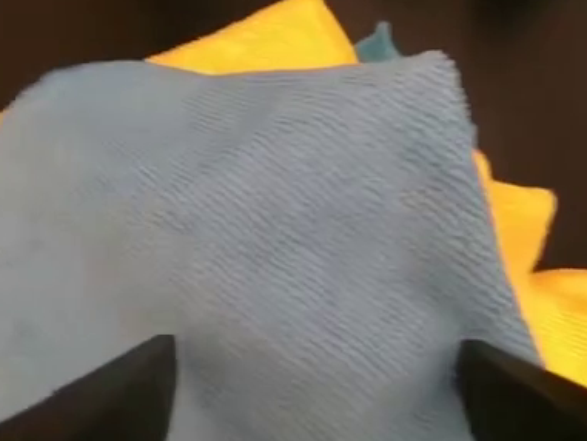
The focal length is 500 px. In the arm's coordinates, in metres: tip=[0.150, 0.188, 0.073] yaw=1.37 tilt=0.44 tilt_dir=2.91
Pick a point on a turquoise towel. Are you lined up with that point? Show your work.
Turquoise towel: pixel (244, 235)
Where the gripper would land: (324, 355)
Offset right in the image ≈ -0.018 m
Offset up in the image ≈ 0.026 m
Image right, in the arm's axes = (cos(yaw), sin(yaw)) = (cos(1.37), sin(1.37)) = (0.199, 0.980)
Image up, in the arm's axes = (-sin(yaw), cos(yaw)) = (-0.980, 0.199)
Move = offset right × image right + offset up × image up = -0.018 × (0.199, 0.980) + 0.026 × (-0.980, 0.199) = (-0.029, -0.012) m
Target = tip + move = (0.150, 0.188) + (-0.029, -0.012) = (0.121, 0.176) m
Distance to move = √((-0.029)² + (-0.012)²) = 0.031 m
Lined up (within 0.02 m)? 0.031 ≥ 0.02, so no
